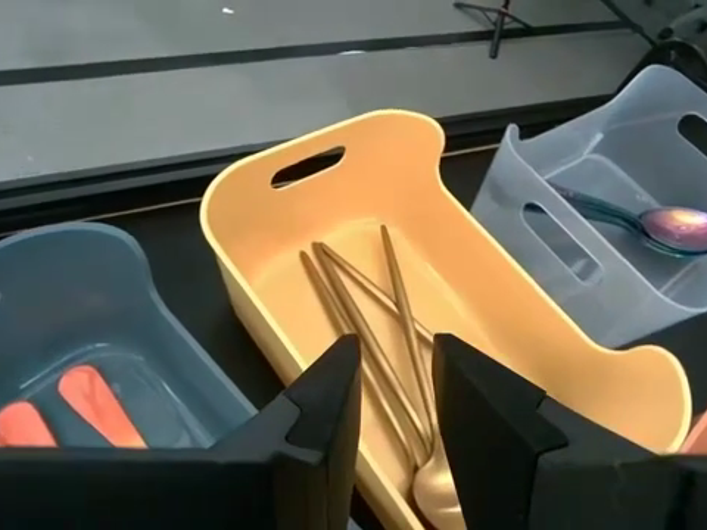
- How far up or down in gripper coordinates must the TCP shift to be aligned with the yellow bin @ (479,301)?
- 5.7 centimeters down
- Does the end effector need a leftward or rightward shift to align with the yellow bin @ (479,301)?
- right
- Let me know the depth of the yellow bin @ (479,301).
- approximately 27.9 centimeters
